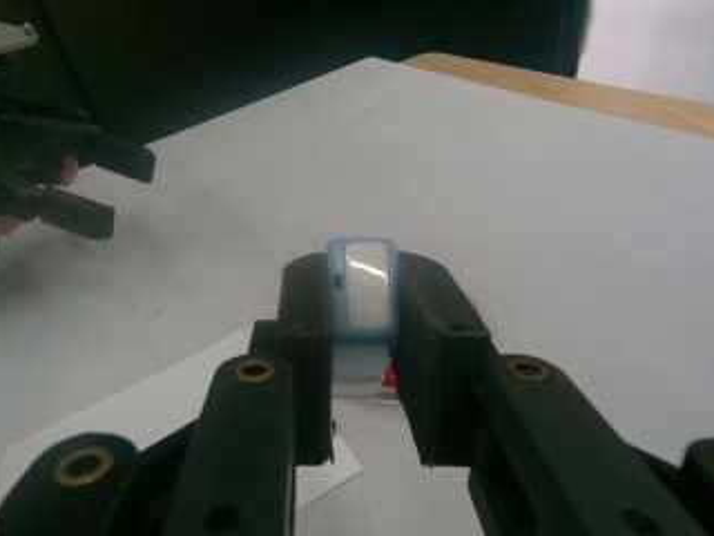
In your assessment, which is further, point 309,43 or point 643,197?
point 309,43

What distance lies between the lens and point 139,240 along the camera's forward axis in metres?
0.36

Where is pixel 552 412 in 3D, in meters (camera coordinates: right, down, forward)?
(0.025, 0.018, 0.064)

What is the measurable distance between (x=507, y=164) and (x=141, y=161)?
0.26 m

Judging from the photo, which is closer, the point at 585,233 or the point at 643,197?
the point at 585,233

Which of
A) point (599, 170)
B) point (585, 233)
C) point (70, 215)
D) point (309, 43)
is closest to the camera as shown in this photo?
point (70, 215)

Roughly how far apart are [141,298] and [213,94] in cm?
95.4

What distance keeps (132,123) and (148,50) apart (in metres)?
0.17

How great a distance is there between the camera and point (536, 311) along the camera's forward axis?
25.3 centimetres

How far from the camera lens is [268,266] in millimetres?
315

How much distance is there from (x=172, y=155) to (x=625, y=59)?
1599 millimetres

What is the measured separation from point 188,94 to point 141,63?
0.12 m

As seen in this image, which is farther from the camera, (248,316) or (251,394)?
(248,316)

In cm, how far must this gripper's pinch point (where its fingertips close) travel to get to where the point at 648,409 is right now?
15.6

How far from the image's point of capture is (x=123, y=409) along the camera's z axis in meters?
0.24

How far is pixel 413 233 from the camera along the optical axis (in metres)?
0.32

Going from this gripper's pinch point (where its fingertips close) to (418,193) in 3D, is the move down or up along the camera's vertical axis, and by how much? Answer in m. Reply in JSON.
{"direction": "up", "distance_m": 0.063}

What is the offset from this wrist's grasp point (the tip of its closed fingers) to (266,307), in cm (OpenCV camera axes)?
(-5.3, 1.5, 17.1)

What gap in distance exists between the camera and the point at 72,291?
32.2 cm

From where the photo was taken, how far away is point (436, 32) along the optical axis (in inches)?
47.57

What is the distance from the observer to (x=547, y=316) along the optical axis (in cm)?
25.0

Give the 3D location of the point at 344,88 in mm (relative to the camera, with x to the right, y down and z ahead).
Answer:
(-15, -203, 547)

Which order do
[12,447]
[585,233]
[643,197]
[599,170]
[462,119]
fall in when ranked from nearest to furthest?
1. [12,447]
2. [585,233]
3. [643,197]
4. [599,170]
5. [462,119]

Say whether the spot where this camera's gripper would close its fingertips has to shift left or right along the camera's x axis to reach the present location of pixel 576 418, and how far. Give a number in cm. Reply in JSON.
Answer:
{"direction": "right", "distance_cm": 2.8}

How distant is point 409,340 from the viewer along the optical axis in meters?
0.09

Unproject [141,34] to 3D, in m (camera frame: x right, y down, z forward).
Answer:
(-0.475, -0.514, 1.025)

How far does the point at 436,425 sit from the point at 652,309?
0.689ft
